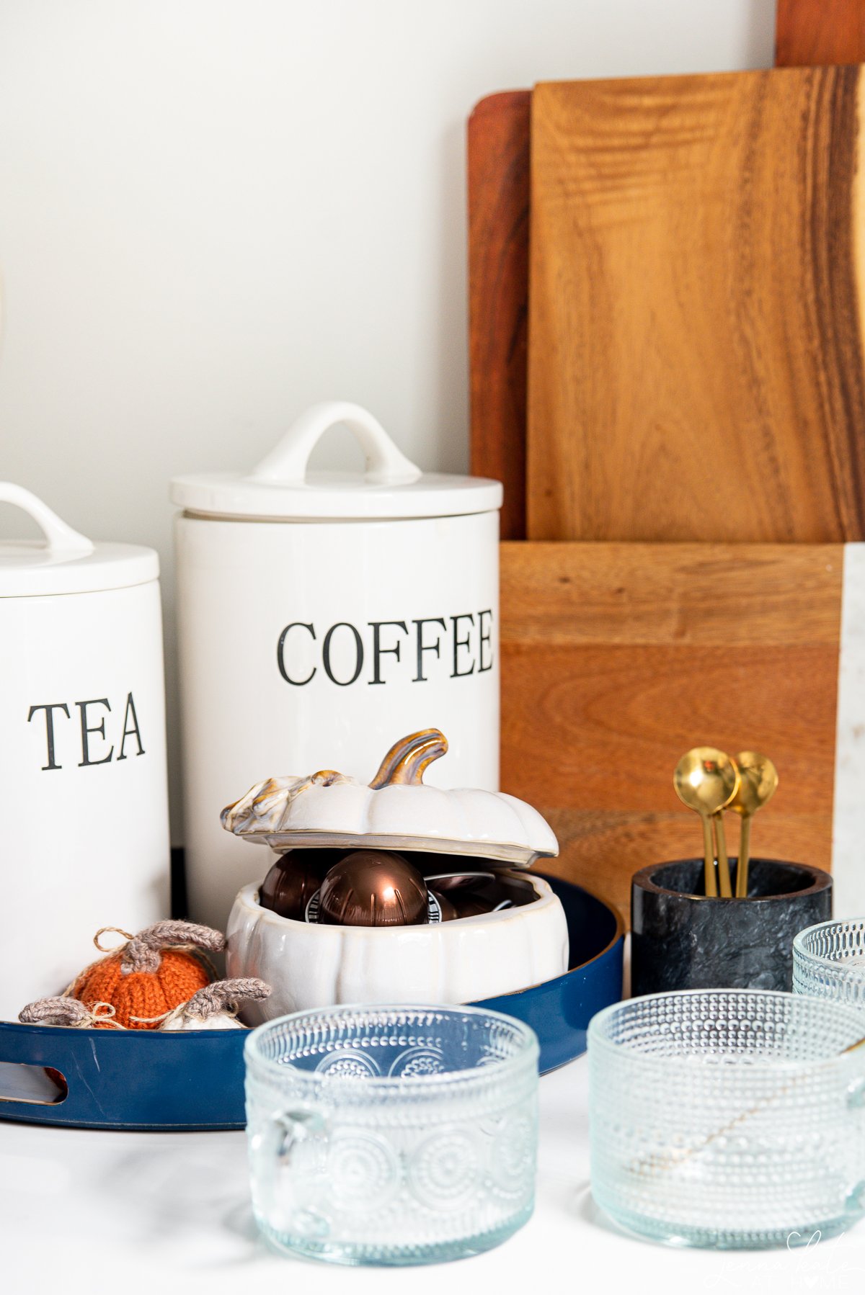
- Compute the depth of the pumpkin jar lid at x=393, y=812 in camera coordinates.
- 0.887 m
- Compute the depth of the white ceramic coffee canister at x=327, y=628 in camera coordinates.
- 1.013 m
- Compute the depth of the bubble textured glass at x=391, y=1131 in camera coordinates.
- 0.755 m
